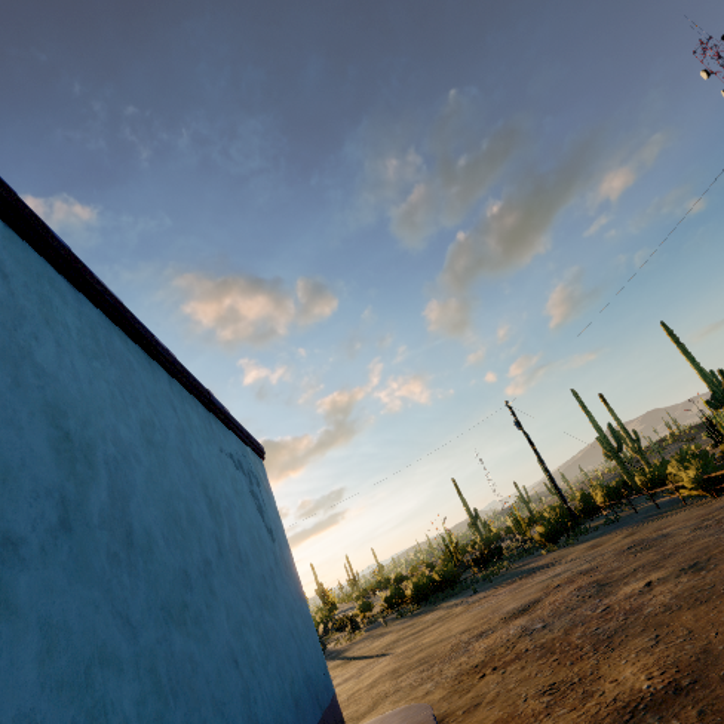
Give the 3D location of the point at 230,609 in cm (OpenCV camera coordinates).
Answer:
(-122, 231, 459)

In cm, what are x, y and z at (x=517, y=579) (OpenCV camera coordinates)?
(658, 914, 2004)

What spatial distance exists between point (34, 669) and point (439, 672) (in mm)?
9614

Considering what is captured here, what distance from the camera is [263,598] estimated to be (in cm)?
578

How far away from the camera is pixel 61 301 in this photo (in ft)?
11.8

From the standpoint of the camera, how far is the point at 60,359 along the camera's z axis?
325 centimetres

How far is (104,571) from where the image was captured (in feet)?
9.29

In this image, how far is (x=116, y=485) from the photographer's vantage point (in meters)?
3.35

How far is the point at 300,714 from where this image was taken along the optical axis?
5.46 metres

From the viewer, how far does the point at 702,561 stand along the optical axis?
8403mm

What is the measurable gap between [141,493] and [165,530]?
387mm

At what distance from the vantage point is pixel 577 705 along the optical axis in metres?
5.11

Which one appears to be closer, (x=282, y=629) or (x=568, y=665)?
(x=282, y=629)

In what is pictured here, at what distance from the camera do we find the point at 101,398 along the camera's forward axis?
364 centimetres

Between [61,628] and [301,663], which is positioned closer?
[61,628]

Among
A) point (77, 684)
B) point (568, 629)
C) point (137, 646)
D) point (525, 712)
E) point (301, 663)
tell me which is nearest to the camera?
point (77, 684)

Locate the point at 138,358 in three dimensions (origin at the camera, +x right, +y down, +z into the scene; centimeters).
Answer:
(-217, -4, 475)

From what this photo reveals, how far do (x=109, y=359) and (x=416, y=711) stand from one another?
740 centimetres

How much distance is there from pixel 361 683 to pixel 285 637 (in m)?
8.44

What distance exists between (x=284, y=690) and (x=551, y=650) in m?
4.63

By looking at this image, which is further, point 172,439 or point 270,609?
point 270,609

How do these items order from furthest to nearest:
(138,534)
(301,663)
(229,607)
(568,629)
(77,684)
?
(568,629)
(301,663)
(229,607)
(138,534)
(77,684)

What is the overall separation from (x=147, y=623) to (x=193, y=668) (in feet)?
2.11
